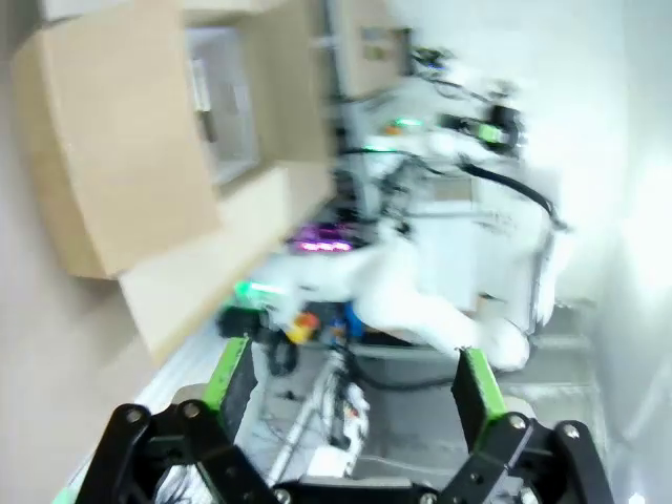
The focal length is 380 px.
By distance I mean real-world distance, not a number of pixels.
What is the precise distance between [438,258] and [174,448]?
2010 mm

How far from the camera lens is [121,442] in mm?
82

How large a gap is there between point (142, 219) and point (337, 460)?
103.3 centimetres

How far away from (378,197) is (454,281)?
1.997 ft

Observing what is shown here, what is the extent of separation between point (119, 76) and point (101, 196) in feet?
0.388

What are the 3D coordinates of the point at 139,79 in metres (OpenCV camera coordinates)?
(-0.197, -0.178, 0.317)

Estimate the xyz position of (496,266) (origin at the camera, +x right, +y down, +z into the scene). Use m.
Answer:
(1.566, 0.086, 3.517)

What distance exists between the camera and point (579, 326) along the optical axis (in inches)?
130.14

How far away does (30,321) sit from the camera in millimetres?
311

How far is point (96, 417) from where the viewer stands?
1.252 feet

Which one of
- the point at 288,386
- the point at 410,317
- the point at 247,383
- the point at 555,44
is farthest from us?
the point at 555,44

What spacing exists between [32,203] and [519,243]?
3.652 meters

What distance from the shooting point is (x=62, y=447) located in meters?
0.325

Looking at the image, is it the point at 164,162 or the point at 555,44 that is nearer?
the point at 164,162

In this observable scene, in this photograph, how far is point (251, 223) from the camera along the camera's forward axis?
53.3cm

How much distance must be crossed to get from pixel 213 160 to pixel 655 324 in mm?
2769

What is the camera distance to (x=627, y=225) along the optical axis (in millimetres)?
2532

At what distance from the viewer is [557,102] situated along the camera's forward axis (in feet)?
8.591

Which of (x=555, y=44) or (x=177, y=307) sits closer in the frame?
(x=177, y=307)

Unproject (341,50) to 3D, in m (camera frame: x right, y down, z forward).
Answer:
(0.023, -0.883, 1.468)

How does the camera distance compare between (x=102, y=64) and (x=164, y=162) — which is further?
(x=164, y=162)

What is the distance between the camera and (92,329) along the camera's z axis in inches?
15.40

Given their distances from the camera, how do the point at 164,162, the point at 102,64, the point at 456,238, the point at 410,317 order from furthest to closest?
the point at 456,238 → the point at 410,317 → the point at 164,162 → the point at 102,64
